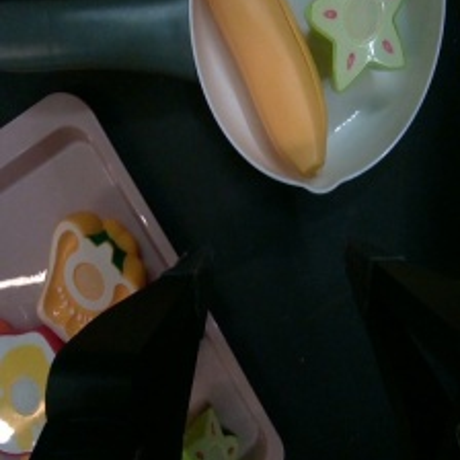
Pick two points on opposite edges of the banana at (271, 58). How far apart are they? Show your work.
True size ≈ 3.0 cm
Edge pixels: (241, 73), (304, 44)
Size in pixels = √((304 - 241)² + (73 - 44)²) = 69 px
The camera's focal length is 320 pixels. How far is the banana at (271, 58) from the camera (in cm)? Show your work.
Distance = focal length · true size / size in pixels = 320 · 3.0 / 69 = 13.9 cm
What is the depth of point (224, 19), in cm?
14.0
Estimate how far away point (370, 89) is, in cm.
16.9
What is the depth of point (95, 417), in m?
0.070
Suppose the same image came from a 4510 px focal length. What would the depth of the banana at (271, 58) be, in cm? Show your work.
Distance = focal length · true size / size in pixels = 4510 · 3.0 / 69 = 196.1 cm
